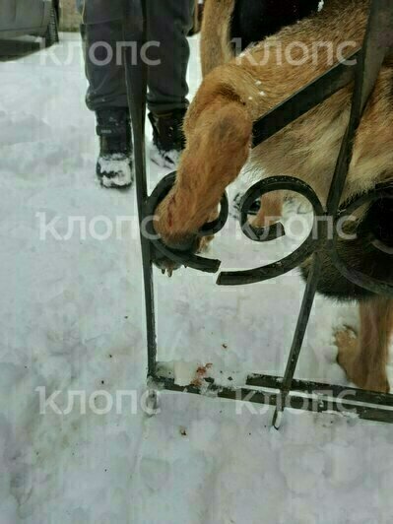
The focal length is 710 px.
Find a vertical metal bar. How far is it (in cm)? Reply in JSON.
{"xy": [298, 338], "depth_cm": 110.0}
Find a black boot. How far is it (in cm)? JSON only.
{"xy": [114, 148], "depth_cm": 173.5}
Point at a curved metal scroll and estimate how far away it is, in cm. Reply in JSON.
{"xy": [258, 233], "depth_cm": 99.9}
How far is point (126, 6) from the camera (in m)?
0.898
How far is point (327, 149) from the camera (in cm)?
101.9
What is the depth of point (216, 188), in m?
0.949
